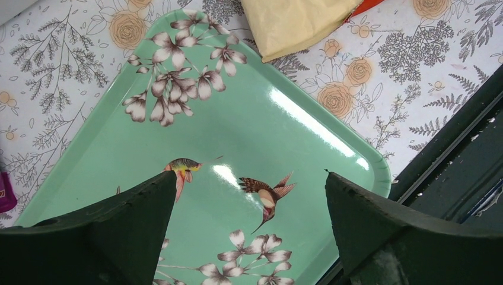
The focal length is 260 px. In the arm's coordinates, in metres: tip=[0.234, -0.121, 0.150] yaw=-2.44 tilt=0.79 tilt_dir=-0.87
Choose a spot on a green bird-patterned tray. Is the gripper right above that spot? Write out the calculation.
Green bird-patterned tray: pixel (198, 104)
Going straight down, the gripper lands at: (250, 152)
Offset right in the image ≈ -0.057 m
Offset up in the image ≈ 0.052 m
Image right, in the arm's axes = (cos(yaw), sin(yaw)) = (cos(-2.44), sin(-2.44)) = (-0.764, -0.645)
Image up, in the arm's axes = (-sin(yaw), cos(yaw)) = (0.645, -0.764)
Move = offset right × image right + offset up × image up = -0.057 × (-0.764, -0.645) + 0.052 × (0.645, -0.764) = (0.077, -0.003) m
Goal = tip + move = (0.234, -0.121) + (0.077, -0.003) = (0.311, -0.124) m
Length of the move = √(0.077² + (-0.003)²) = 0.077 m
Lined up (within 0.02 m)? 0.077 ≥ 0.02, so no
